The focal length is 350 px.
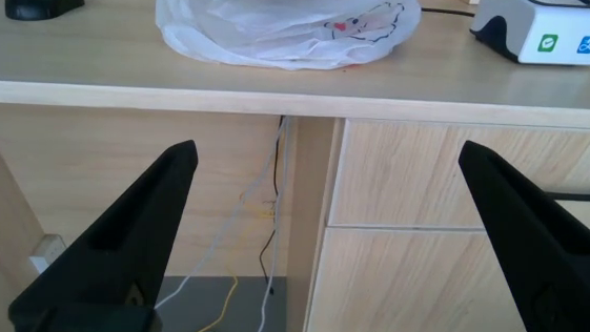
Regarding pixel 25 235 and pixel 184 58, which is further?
pixel 25 235

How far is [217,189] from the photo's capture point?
94.7cm

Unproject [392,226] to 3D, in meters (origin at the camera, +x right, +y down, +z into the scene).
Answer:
(0.101, 0.063, 0.355)

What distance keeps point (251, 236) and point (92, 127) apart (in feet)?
1.72

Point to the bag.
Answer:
(284,12)

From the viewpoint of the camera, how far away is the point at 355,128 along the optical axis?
0.27 meters

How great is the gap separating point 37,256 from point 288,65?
1.05 metres

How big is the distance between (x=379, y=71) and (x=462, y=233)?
8.07 inches

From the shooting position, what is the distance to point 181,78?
0.28 metres

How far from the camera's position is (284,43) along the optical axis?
0.28 meters

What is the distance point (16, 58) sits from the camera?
30.8cm

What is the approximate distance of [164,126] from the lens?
83.3 cm

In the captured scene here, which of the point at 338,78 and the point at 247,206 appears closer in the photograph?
the point at 338,78

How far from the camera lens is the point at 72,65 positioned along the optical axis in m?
0.30

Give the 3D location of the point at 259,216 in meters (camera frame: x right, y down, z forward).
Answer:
(-0.104, 0.149, 1.005)

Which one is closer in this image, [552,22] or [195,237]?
[552,22]

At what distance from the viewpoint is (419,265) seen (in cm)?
40.7

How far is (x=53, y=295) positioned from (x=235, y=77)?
0.760ft
